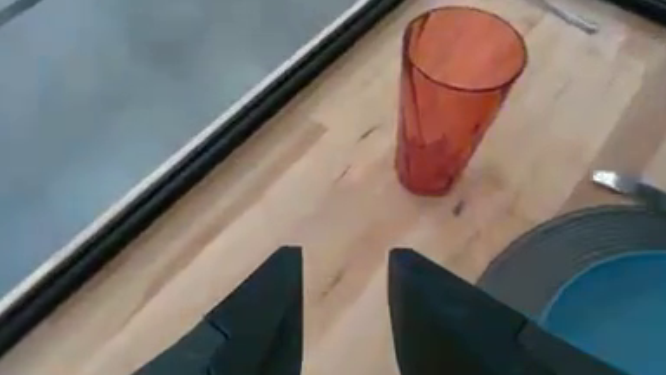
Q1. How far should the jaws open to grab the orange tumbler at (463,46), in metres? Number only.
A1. 0.078

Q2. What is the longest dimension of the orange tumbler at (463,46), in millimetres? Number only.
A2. 147

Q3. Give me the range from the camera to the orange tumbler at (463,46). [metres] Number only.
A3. 0.460

